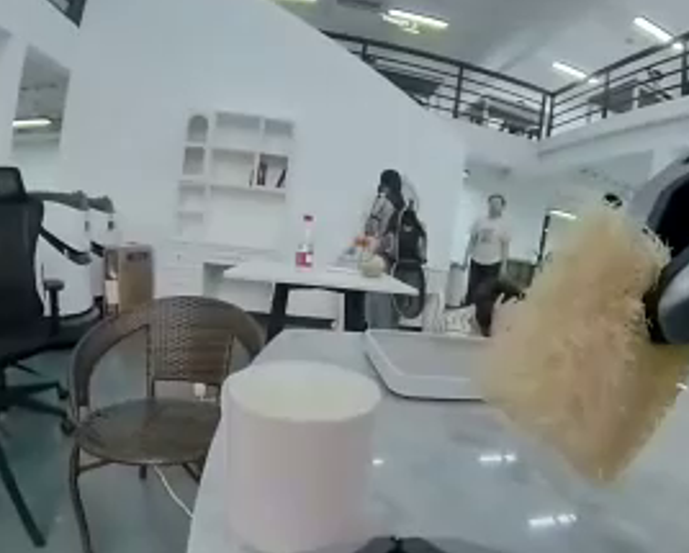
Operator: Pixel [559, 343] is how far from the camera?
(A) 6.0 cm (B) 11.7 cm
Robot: (B)
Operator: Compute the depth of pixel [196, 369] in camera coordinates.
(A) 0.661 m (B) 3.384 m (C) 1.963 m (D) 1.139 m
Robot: (D)
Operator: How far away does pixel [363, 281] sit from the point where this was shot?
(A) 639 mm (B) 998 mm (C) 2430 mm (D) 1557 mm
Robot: (D)
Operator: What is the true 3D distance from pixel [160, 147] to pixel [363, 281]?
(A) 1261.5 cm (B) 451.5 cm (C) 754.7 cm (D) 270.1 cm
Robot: (D)
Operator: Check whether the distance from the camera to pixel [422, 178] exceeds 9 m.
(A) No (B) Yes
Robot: (A)
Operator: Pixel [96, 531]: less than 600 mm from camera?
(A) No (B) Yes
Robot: (A)
